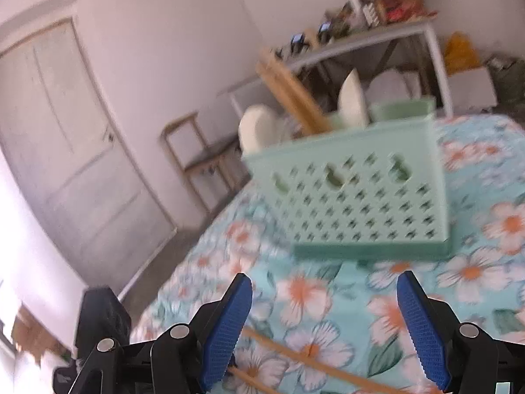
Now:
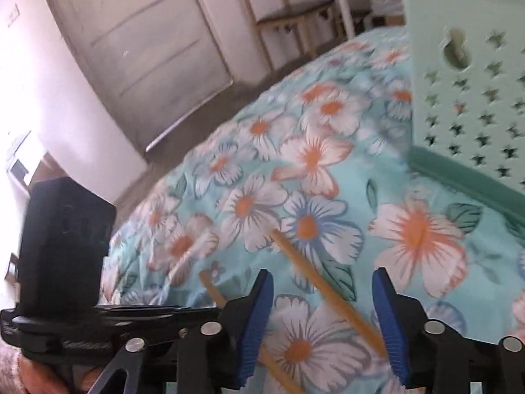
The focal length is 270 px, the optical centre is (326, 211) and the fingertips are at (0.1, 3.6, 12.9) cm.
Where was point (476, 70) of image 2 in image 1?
[294, 190]
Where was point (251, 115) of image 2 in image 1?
[196, 254]
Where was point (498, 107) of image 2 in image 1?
[314, 203]
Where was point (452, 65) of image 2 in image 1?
[283, 192]
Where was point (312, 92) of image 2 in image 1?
[231, 229]
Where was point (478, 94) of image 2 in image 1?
[302, 201]
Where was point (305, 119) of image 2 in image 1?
[228, 249]
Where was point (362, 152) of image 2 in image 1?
[264, 258]
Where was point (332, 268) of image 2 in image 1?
[258, 324]
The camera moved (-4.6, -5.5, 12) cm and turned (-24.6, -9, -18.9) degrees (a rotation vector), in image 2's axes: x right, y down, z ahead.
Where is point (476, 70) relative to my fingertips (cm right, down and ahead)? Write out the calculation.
Same point in image 1: (294, 190)
Lens distortion: too large to triangulate
Estimated depth ≈ 11.2 cm
Right of the camera ≈ 8.0 cm
Down from the camera ≈ -7.5 cm
Offset = (right, down, depth) - fingertips = (8.0, -7.5, 11.2) - (0.1, 3.6, 12.9) = (7.9, -11.1, -1.7) cm
If I closed now, would that point be between the fingertips? no
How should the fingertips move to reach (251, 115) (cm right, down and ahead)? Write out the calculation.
Same point in image 1: (196, 254)
Lens distortion: too large to triangulate
Estimated depth ≈ 28.0 cm
Right of the camera ≈ -8.4 cm
Down from the camera ≈ -10.8 cm
Offset = (right, down, depth) - fingertips = (-8.4, -10.8, 28.0) - (0.1, 3.6, 12.9) = (-8.5, -14.4, 15.1) cm
If I closed now, would that point be between the fingertips? no
